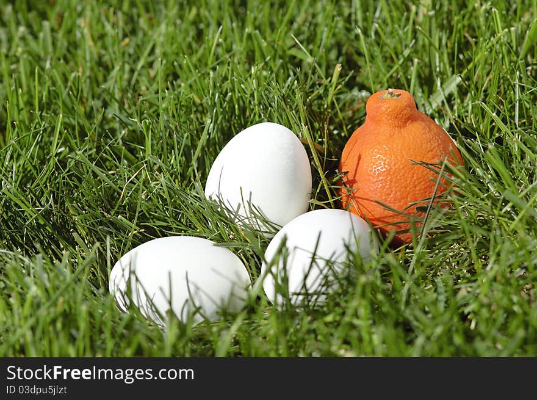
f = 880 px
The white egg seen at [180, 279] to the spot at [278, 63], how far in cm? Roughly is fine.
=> 16
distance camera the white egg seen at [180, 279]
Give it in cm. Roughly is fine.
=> 35
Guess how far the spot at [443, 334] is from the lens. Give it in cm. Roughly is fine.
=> 31
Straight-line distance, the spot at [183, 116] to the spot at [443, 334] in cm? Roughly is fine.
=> 19
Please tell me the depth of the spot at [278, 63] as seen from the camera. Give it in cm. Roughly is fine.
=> 47
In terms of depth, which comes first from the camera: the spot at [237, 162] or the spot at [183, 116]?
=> spot at [237, 162]
